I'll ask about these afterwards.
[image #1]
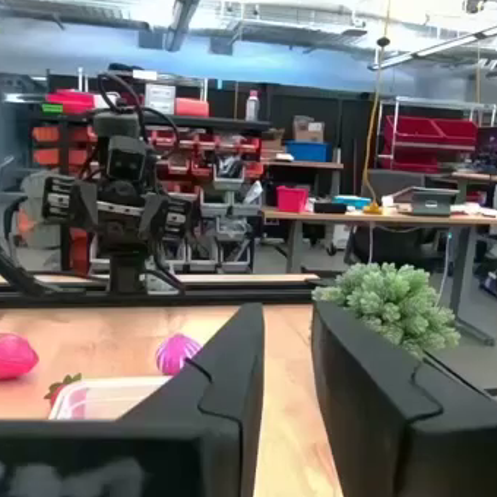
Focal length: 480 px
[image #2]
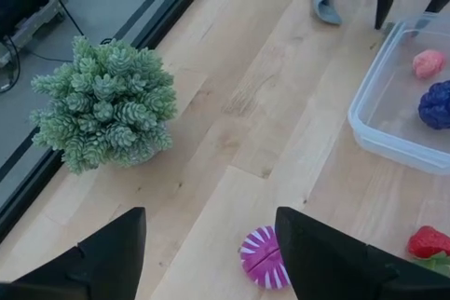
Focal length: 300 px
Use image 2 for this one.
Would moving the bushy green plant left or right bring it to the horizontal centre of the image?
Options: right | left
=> right
